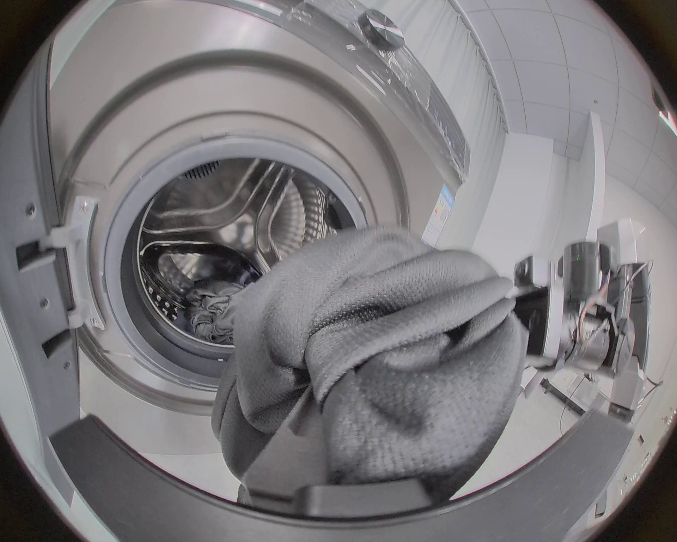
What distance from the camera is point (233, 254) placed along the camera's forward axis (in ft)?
1.363

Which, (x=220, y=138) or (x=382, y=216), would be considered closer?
(x=220, y=138)

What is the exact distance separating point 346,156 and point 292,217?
1.113 feet

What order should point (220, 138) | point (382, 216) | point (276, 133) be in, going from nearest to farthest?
point (220, 138)
point (276, 133)
point (382, 216)

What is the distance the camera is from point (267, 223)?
432 millimetres

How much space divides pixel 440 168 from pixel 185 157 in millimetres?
322

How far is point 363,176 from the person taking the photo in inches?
7.60

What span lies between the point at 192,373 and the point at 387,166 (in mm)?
363

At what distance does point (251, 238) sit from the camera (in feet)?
1.376

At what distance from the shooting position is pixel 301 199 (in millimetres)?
472

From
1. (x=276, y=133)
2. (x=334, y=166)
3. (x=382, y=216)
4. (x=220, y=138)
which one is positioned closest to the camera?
(x=220, y=138)

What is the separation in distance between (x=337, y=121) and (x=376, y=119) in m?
0.046

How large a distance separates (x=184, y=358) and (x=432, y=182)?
44.3cm

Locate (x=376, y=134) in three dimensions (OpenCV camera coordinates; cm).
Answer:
(4.3, -15.0, 17.0)

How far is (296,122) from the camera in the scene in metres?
0.133

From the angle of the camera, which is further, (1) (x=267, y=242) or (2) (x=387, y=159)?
(1) (x=267, y=242)

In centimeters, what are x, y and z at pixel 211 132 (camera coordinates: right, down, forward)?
(-9.7, -10.6, 10.1)

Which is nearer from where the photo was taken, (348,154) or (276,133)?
(276,133)

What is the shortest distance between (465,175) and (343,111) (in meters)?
0.270

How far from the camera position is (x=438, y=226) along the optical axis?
308 mm

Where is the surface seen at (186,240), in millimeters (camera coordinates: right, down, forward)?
(-345, -69, 341)

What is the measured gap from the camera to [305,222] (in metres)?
0.516

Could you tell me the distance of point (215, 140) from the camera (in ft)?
0.339
